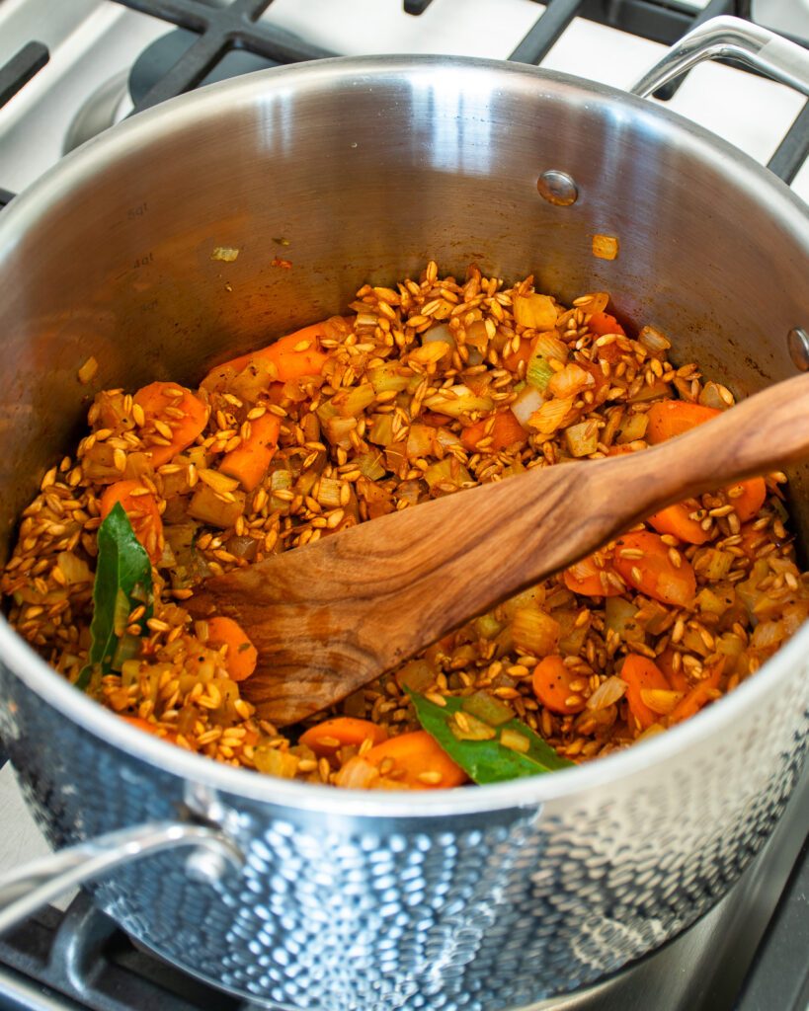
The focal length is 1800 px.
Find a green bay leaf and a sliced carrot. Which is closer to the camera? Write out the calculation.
Green bay leaf: at (117, 589), depth ≈ 54.0 cm
Sliced carrot: at (293, 350), depth ≈ 61.3 cm
Compare the depths: 54.0 < 61.3
Answer: green bay leaf
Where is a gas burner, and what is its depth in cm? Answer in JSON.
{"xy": [180, 48], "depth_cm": 67.1}
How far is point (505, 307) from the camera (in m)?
0.61
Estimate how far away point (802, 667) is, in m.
0.43
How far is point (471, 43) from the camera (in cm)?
68.2
